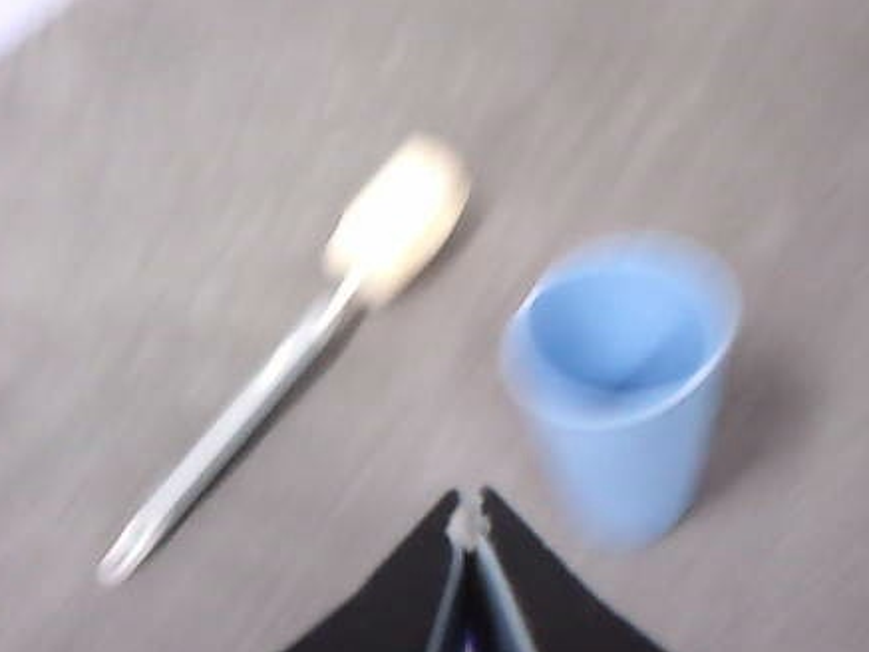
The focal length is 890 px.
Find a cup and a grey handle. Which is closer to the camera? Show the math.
Cup: at (617, 342), depth ≈ 38.4 cm
Grey handle: at (333, 311), depth ≈ 51.7 cm
Depths: 38.4 < 51.7
Answer: cup
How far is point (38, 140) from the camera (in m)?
0.74
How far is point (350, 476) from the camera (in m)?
0.45
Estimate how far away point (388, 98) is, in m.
0.68
